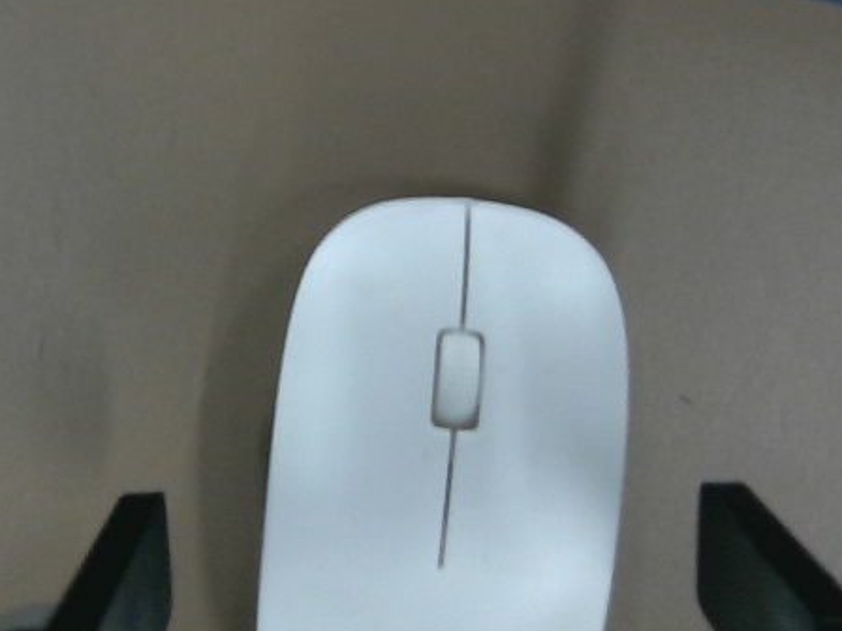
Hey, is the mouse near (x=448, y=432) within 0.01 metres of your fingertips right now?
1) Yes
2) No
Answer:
2) No
